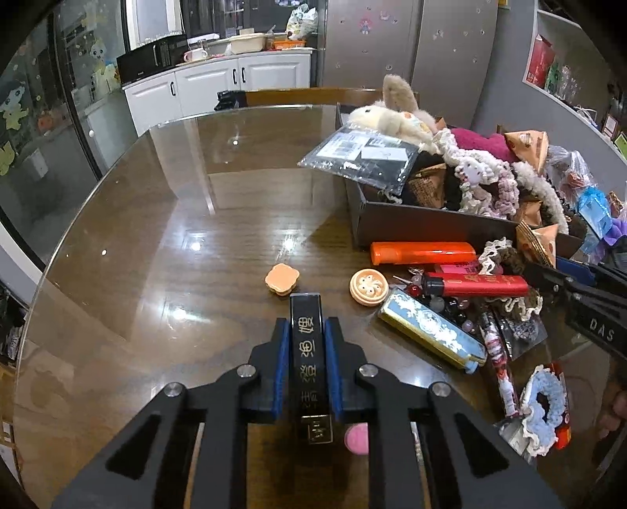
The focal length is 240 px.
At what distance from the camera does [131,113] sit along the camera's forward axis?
1.16 meters

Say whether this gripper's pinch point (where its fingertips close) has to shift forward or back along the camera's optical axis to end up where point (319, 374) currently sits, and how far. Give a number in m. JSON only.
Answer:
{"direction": "back", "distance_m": 0.027}

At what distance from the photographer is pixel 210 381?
116 mm

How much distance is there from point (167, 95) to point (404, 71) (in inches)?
57.69

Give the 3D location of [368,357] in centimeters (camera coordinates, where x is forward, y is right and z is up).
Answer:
(12.7, 3.5, -5.4)

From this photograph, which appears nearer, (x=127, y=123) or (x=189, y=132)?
(x=189, y=132)

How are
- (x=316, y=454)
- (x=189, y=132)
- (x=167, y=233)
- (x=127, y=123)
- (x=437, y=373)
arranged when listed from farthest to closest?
(x=127, y=123) → (x=189, y=132) → (x=167, y=233) → (x=437, y=373) → (x=316, y=454)

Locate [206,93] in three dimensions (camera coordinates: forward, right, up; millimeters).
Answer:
(1197, -659, 1109)

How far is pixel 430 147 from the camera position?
164 millimetres

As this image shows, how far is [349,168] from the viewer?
0.15 m

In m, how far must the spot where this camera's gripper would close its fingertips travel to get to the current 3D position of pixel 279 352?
0.04

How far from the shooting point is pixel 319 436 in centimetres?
8.7

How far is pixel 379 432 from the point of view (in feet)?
0.17

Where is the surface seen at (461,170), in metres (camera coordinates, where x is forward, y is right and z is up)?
(0.134, 0.107, 0.064)

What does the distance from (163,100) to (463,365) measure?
6.260 ft

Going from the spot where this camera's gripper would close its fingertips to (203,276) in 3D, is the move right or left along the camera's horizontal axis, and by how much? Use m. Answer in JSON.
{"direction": "left", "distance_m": 0.072}

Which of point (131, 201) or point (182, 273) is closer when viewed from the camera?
point (182, 273)

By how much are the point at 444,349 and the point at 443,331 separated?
0.01 meters

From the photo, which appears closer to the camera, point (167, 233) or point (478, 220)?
point (478, 220)

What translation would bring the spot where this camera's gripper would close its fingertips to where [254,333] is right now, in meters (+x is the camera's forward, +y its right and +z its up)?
(0.004, -0.030, -0.007)

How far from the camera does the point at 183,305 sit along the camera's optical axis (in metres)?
0.14

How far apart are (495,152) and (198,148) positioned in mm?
353

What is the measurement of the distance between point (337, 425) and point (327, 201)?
6.67 inches

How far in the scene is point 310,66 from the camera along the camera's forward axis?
112.6 cm

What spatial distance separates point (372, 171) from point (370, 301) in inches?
3.23

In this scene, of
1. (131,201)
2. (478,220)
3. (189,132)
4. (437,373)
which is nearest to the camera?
(437,373)

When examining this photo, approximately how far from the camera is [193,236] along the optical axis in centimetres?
17.9
